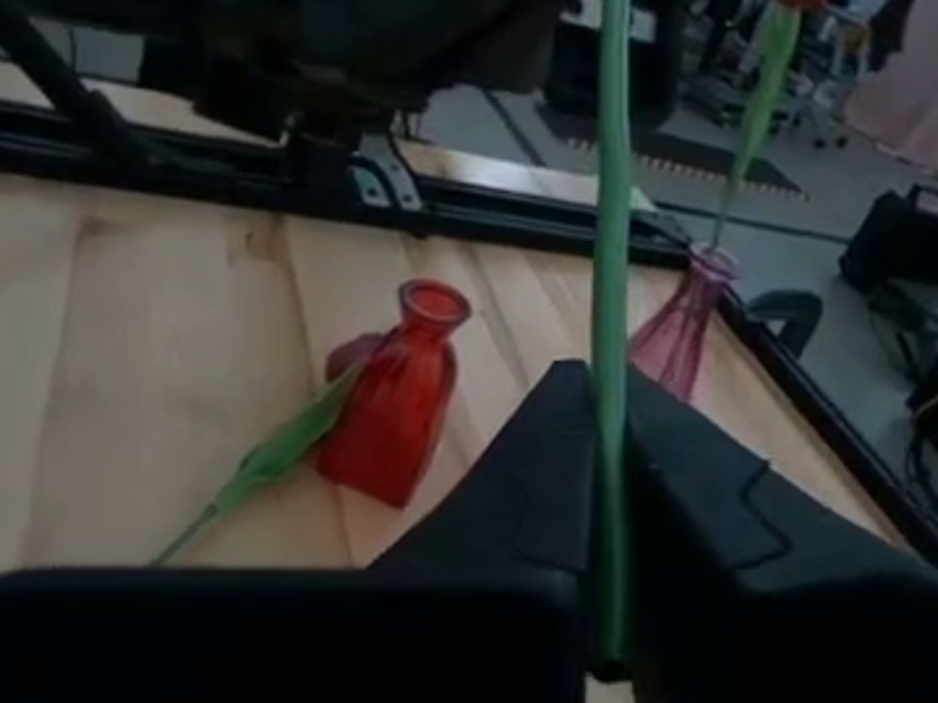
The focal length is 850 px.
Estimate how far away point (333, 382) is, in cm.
46.8
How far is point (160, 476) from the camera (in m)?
0.400
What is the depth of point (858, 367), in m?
2.653
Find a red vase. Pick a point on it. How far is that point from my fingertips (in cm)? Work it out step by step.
Where the fingertips would meet: pixel (600, 395), depth ≈ 10.9 cm
Red vase: pixel (385, 437), depth ≈ 42.5 cm
Forward = object depth − fingertip depth = 42.5 − 10.9 = 31.6 cm
Right of the fingertips ≈ -7.7 cm
Down from the fingertips ≈ 7.5 cm
Distance = √(forward² + right² + down²) = √(31.6² + (-7.7)² + 7.5²) = 33.4 cm
